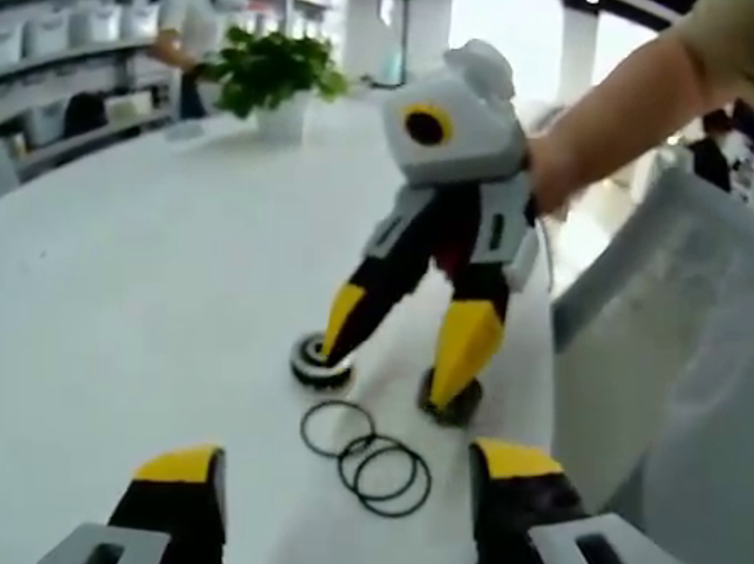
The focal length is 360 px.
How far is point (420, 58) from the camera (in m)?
4.17
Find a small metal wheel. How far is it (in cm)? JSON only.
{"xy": [308, 367], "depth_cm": 22.5}
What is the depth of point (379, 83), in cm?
192.5
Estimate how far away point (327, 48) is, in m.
0.74
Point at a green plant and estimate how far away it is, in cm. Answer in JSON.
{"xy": [259, 71], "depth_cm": 70.0}
